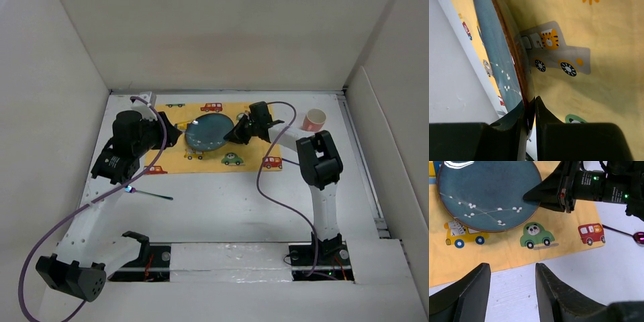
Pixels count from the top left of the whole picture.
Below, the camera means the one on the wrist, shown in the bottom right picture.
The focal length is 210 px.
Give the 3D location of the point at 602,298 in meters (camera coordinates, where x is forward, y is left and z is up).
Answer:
(0.540, -0.164, -0.141)

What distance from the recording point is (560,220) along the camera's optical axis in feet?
1.747

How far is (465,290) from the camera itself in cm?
9.0

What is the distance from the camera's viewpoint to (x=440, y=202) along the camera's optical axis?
406 millimetres

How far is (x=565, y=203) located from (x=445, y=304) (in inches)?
14.73

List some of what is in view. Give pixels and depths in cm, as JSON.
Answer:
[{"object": "plate", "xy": [487, 183], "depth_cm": 45.6}, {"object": "spoon", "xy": [640, 236], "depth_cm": 64.0}]

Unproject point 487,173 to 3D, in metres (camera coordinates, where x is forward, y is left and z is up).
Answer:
(0.460, 0.107, 0.148)

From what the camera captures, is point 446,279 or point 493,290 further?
point 493,290

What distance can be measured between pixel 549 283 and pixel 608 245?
52.1 centimetres

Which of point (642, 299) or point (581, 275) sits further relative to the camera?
point (642, 299)

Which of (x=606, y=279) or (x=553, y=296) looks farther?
(x=606, y=279)

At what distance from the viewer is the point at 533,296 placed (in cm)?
45.5

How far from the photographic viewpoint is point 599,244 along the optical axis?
57.4 cm

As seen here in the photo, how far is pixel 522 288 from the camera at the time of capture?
1.466 feet

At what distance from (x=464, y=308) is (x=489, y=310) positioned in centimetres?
34.7

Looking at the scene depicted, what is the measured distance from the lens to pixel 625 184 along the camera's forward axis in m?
0.371

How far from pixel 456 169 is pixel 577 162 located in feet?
0.781

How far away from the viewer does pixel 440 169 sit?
1.303 ft
